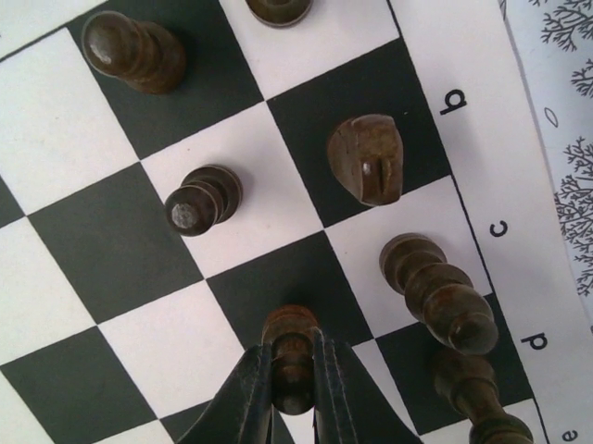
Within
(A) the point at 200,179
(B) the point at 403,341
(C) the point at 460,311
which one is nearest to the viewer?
(C) the point at 460,311

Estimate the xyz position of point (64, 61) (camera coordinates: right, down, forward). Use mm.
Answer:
(-59, -41, 99)

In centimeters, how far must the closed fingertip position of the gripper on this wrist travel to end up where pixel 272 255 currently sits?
3.1

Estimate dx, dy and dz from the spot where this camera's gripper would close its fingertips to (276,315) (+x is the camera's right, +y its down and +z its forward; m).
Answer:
(-0.006, -0.009, 0.015)

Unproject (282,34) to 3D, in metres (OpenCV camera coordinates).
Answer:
(-0.004, -0.046, 0.097)

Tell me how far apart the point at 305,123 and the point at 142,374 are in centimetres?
9.0

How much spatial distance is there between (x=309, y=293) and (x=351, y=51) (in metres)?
0.07

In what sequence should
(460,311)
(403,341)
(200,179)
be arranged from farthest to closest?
1. (403,341)
2. (200,179)
3. (460,311)

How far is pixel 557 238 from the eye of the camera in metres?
0.11

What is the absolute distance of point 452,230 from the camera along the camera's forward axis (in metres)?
0.11

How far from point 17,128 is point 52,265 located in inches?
1.52

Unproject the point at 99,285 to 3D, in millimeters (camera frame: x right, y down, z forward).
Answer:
(-57, 18, 114)

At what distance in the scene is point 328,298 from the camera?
114 mm

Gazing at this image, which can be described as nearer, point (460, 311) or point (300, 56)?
point (460, 311)

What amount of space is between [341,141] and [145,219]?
0.06m

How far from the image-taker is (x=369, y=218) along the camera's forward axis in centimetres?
10.8

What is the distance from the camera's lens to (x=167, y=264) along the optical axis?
112 millimetres

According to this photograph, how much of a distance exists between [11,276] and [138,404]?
2.16 inches

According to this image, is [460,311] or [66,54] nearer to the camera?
[460,311]

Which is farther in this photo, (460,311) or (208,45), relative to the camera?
(208,45)

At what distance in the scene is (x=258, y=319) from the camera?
116mm

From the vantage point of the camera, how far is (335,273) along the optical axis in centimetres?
11.2

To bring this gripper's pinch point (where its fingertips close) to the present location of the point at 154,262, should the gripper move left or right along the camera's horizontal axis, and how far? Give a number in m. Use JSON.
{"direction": "left", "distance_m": 0.041}

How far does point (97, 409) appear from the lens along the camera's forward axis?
0.411ft

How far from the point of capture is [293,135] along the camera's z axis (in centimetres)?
10.3

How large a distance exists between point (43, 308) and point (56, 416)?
39 millimetres

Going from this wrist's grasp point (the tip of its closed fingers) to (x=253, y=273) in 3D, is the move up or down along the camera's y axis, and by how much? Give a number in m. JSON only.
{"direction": "up", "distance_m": 0.020}
